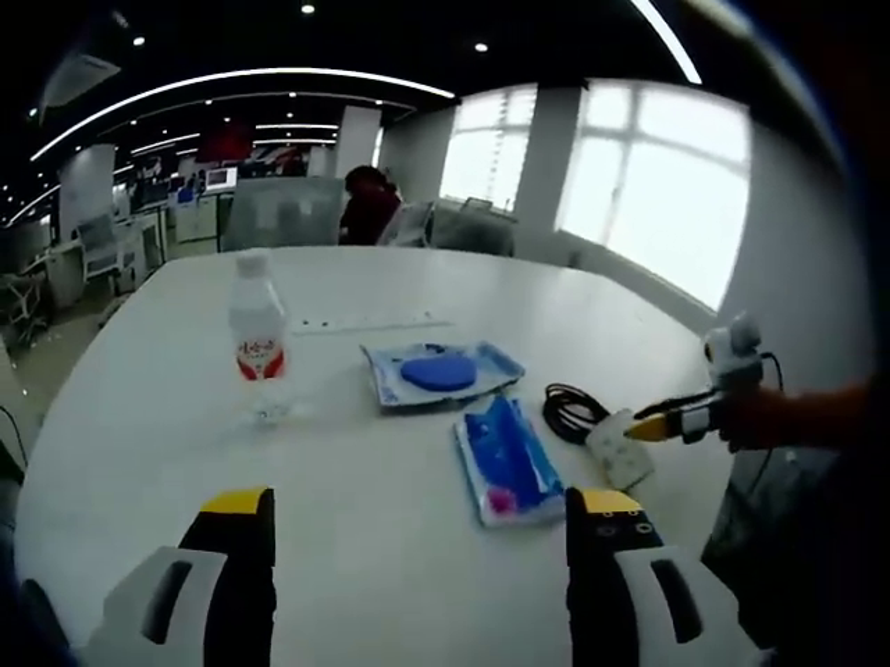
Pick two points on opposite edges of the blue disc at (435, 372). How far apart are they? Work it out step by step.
Actual size ≈ 10.2 cm
Opposite edges: (401, 372), (476, 372)
Size in the image = 476 - 401 = 75 px
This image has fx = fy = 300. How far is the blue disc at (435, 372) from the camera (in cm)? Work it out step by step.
Distance from the camera = focal length * actual size / size in the image = 300 * 10.2 / 75 = 40.8 cm
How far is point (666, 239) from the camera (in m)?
1.664
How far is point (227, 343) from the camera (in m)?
0.376
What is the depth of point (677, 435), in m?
0.206
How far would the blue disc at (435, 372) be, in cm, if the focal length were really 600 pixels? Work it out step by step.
Distance from the camera = focal length * actual size / size in the image = 600 * 10.2 / 75 = 81.6 cm
